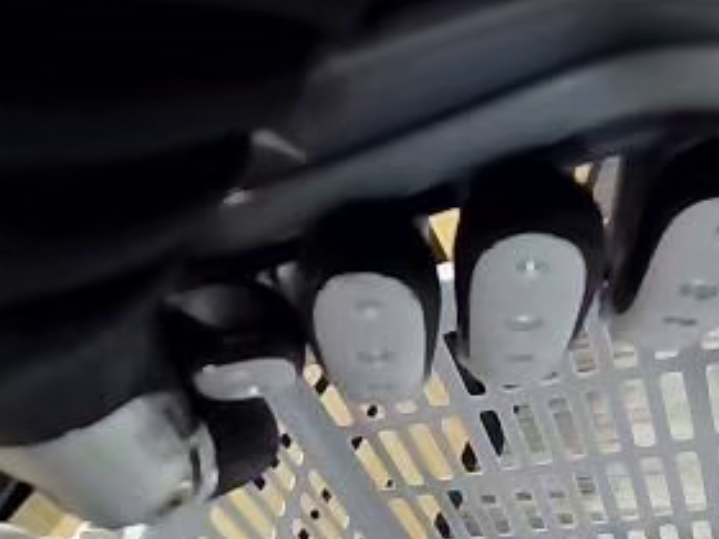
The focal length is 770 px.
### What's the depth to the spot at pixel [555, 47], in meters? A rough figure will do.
Approximately 0.07 m.

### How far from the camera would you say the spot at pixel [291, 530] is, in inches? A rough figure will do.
I'd estimate 12 in.

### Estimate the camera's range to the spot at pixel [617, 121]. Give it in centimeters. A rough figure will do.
It's about 8 cm away.

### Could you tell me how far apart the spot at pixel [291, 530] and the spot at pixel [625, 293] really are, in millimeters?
Roughly 245 mm in a straight line.

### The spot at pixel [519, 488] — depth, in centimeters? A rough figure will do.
Maybe 34 cm.

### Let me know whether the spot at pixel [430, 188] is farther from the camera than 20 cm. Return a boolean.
False

